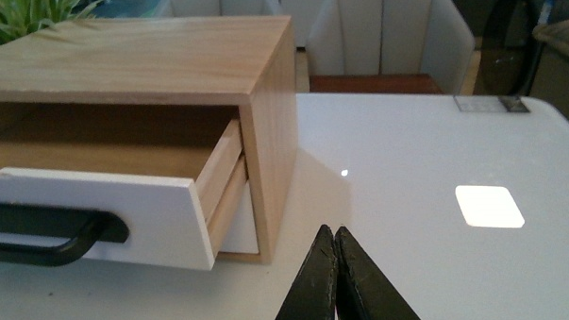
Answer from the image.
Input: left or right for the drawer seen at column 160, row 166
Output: left
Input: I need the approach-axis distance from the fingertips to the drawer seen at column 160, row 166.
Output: about 9.6 inches
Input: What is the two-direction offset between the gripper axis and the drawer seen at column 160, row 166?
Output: left 5.9 inches, then down 5.1 inches
